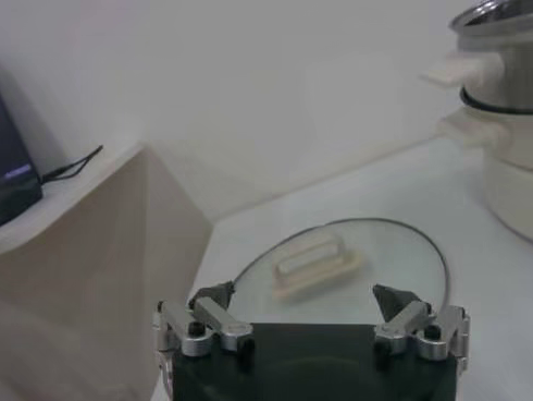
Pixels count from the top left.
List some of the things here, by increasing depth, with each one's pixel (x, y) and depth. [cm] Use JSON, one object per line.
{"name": "glass pot lid", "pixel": [327, 274], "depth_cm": 39.0}
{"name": "black cable", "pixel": [56, 174], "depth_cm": 63.5}

